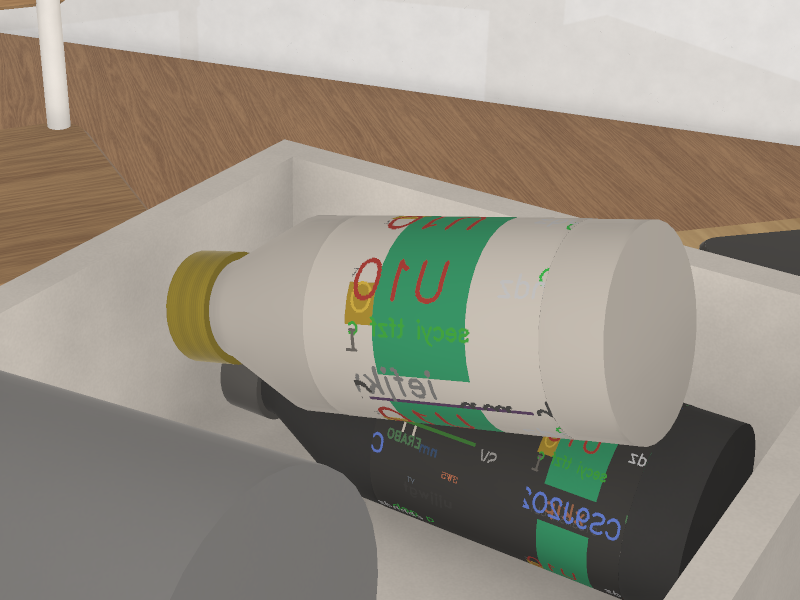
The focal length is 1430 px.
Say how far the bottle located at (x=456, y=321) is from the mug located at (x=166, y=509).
10.1 centimeters
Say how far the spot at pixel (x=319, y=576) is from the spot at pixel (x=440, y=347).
7.6 centimeters
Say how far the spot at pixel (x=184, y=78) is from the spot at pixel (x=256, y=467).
313.8 centimeters
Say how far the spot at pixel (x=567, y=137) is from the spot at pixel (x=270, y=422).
264.6 centimeters
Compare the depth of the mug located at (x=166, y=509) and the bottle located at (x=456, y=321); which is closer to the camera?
the mug
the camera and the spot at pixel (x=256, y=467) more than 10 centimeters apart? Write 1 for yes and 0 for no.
1
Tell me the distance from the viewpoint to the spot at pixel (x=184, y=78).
329.4 centimeters
